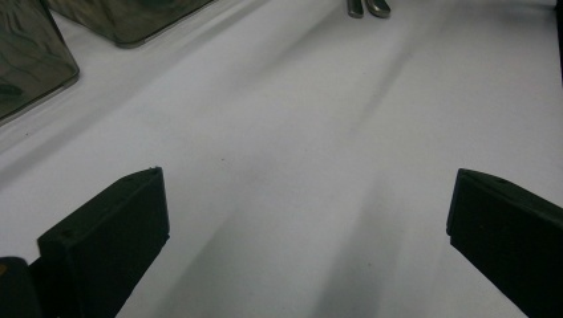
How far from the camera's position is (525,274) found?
0.061 m

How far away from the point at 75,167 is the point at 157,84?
0.064 meters

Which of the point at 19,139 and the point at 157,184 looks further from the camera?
the point at 19,139

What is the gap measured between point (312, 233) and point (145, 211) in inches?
2.88

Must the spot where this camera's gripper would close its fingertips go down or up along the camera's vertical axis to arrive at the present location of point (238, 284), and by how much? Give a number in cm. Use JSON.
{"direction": "down", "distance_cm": 4.1}

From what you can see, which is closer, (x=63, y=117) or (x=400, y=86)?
(x=63, y=117)

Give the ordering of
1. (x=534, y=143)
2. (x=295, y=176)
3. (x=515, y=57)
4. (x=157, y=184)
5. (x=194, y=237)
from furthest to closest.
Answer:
(x=515, y=57)
(x=534, y=143)
(x=295, y=176)
(x=194, y=237)
(x=157, y=184)

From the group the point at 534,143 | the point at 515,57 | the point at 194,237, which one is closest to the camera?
the point at 194,237

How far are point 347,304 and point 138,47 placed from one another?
0.188 metres

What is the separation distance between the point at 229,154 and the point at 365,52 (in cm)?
13.4

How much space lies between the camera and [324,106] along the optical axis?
0.560 ft

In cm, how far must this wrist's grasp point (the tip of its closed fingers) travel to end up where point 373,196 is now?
4.5

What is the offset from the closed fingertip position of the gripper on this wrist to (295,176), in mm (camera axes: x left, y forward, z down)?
(3, 27, 2)

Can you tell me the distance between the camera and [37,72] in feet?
0.458

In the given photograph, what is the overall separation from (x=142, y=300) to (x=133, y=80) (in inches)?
4.75

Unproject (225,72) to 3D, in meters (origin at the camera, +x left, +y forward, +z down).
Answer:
(0.034, 0.179, -0.054)

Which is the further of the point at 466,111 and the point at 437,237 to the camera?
the point at 466,111

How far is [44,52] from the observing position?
0.138 metres

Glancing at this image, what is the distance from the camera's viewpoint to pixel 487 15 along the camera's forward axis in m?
0.273

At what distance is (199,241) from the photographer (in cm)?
11.6

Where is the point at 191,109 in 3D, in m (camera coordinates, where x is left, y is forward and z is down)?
(0.048, 0.157, -0.027)

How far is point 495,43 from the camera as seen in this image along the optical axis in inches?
9.55

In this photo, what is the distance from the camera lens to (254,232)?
0.121 meters

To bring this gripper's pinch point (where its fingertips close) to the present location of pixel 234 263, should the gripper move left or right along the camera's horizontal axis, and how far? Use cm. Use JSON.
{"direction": "left", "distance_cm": 2.9}

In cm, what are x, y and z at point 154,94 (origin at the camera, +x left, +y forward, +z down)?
(7.0, 16.0, -3.6)

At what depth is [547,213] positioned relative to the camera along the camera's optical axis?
58 millimetres

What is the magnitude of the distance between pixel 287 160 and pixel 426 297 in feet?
0.273
